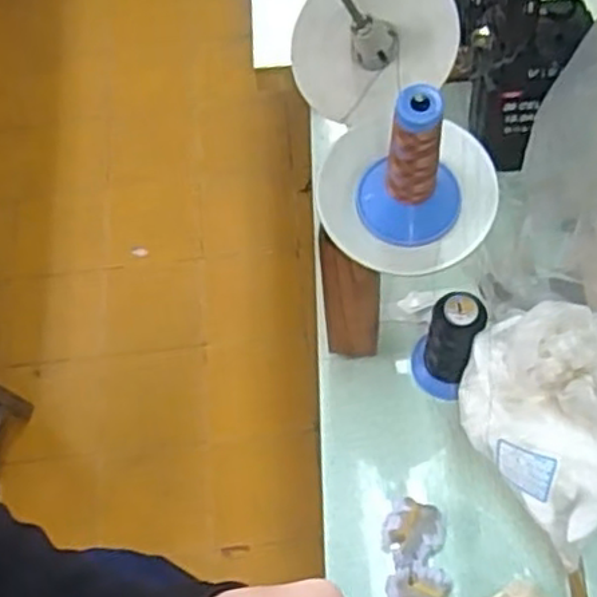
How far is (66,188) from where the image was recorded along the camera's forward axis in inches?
68.86

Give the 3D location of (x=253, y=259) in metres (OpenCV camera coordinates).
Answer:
(-0.087, -0.075, 1.666)

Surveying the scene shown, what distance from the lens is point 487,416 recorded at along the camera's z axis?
62.9cm

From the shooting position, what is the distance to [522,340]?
0.61m

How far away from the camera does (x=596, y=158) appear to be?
649 mm

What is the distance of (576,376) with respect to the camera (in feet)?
1.95

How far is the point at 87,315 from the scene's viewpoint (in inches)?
64.78

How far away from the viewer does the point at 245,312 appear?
5.325 feet

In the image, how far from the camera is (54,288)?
166.8cm

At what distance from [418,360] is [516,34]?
11.32 inches

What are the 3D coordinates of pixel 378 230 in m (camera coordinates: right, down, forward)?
(0.057, -0.047, 0.590)

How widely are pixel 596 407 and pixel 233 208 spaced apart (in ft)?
3.95

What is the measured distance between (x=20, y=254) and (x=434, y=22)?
1271 mm

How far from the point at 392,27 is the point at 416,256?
184 millimetres

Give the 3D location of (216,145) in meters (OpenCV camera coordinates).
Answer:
(-0.169, -0.316, 1.768)

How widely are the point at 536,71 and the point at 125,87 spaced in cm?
130.5

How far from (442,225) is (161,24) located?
59.47 inches

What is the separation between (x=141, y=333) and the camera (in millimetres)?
1623
